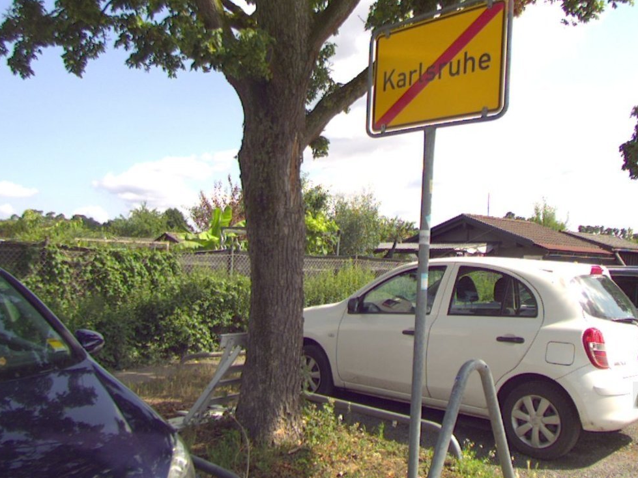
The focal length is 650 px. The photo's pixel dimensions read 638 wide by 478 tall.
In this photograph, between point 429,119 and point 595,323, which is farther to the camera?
point 595,323

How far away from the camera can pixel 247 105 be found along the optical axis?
460 cm

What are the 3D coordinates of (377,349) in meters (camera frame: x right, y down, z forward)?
(0.55, 1.00, 6.12)

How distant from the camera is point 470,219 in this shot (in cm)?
2287

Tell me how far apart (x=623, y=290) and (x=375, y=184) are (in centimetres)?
1570

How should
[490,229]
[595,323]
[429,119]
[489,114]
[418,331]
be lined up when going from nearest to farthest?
[489,114]
[429,119]
[595,323]
[418,331]
[490,229]

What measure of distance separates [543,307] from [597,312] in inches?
15.3

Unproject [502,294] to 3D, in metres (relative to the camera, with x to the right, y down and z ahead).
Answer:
(1.53, 0.45, 5.49)

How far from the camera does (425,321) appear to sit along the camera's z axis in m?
5.84

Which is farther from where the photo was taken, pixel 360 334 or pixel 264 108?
pixel 360 334

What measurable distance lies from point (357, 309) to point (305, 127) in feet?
7.29

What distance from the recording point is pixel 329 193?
25.4 metres

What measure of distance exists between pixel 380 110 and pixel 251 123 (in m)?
0.98

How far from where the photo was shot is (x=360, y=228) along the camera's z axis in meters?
20.6

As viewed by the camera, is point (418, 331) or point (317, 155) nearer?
point (317, 155)

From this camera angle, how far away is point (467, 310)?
5.78 m

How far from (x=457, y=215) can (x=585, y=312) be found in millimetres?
18230

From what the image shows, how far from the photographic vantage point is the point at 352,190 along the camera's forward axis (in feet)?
71.5

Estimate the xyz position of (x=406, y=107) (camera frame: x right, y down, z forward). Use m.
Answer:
(0.53, -0.77, 4.02)

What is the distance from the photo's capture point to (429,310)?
19.2ft

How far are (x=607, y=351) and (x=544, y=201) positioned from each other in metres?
61.6

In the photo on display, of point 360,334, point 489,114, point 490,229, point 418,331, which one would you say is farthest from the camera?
point 490,229

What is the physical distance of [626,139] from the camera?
52.3 feet
